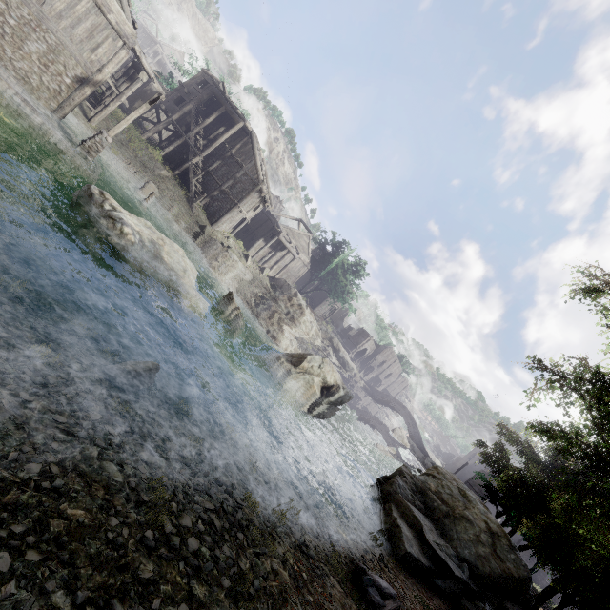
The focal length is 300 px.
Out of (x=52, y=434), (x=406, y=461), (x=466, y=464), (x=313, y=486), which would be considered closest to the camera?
(x=52, y=434)

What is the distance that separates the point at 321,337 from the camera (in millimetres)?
46812

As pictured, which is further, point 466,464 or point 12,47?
point 466,464

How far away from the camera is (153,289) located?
1198 centimetres

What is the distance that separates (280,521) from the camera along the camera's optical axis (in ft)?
22.0

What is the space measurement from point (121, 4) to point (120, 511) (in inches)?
840

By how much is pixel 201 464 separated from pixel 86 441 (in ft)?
8.15

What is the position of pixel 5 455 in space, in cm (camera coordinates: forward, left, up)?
(344, 338, -169)

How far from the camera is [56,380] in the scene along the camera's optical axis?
16.7ft

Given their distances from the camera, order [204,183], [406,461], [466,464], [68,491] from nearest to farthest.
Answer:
[68,491]
[204,183]
[406,461]
[466,464]

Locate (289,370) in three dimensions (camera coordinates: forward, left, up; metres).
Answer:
(17.28, 0.89, -3.70)

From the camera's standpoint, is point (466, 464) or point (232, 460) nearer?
point (232, 460)

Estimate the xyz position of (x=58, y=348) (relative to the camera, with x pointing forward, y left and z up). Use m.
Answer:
(5.92, 4.78, -0.84)

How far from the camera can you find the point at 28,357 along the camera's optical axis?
505 centimetres

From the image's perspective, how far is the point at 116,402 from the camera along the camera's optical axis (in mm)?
5742

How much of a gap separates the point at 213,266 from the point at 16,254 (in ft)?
60.2

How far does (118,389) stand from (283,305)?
3055 cm

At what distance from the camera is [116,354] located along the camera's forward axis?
727 centimetres

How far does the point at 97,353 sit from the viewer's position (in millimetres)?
6832

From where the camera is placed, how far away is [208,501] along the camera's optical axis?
17.7ft

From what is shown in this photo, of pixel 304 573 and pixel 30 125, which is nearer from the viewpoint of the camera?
pixel 304 573

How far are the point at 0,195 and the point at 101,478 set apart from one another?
31.0 feet

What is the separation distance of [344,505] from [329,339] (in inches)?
1435
